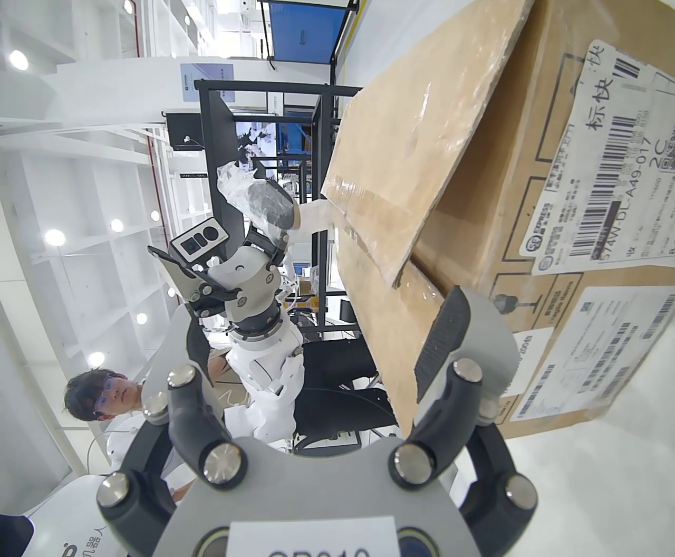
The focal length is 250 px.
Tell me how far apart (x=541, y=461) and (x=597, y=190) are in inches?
11.28

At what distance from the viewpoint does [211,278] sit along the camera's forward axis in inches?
9.50

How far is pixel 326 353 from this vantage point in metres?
0.97

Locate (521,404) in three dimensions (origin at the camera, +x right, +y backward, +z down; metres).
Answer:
(0.121, -0.153, 0.081)

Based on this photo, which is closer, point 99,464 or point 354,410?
point 354,410

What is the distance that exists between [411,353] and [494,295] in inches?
2.42

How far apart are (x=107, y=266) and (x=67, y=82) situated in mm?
2668

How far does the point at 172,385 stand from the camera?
7.5 cm

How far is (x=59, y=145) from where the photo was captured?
3.18m

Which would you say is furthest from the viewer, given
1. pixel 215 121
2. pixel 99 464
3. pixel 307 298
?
pixel 99 464

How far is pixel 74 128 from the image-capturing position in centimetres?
303.2

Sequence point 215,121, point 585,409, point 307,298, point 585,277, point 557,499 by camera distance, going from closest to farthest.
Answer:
1. point 585,277
2. point 585,409
3. point 557,499
4. point 215,121
5. point 307,298

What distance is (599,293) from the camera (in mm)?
119

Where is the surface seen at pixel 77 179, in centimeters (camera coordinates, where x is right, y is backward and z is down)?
(-376.5, -358.5, -144.0)

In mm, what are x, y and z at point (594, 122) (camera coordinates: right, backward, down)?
(99, -84, -57)

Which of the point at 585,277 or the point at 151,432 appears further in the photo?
the point at 585,277

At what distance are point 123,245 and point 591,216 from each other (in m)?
5.65

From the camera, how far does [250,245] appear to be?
10.62 inches

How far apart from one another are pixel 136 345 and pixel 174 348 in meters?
5.61

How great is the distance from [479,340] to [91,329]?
525.9 cm

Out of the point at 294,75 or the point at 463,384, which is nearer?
the point at 463,384

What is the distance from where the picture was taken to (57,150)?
10.360 ft

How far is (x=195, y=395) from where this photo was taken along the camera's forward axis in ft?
0.24
